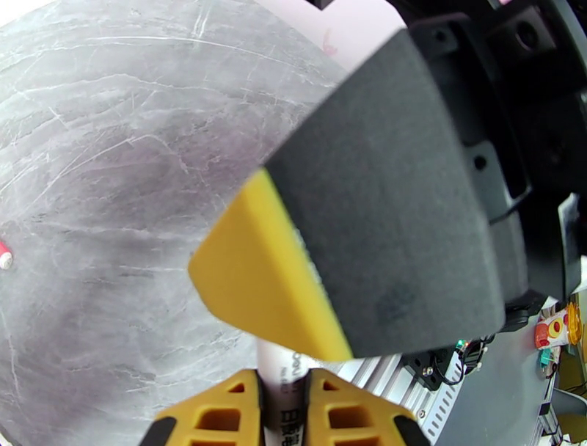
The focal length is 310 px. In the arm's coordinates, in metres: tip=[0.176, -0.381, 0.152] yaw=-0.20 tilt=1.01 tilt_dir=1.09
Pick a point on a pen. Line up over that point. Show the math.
Pen: pixel (277, 360)
Going straight down, the gripper lands at: (208, 375)
Error right in the image ≈ -0.012 m, ignoring height (the point only appears right of the landing spot because of the viewpoint)
Error up in the image ≈ 0.007 m
Image right, in the arm's axes = (cos(yaw), sin(yaw)) = (cos(-0.20), sin(-0.20)) = (0.980, -0.199)
Image up, in the arm's axes = (-sin(yaw), cos(yaw)) = (0.199, 0.980)
Move = error right × image right + error up × image up = -0.012 × (0.980, -0.199) + 0.007 × (0.199, 0.980) = (-0.010, 0.009) m
New position = tip + move = (0.176, -0.381) + (-0.010, 0.009) = (0.166, -0.372) m
Distance to move = √((-0.010)² + 0.009²) = 0.013 m
Lined up before moving (within 0.02 m)? 0.013 < 0.02, so yes
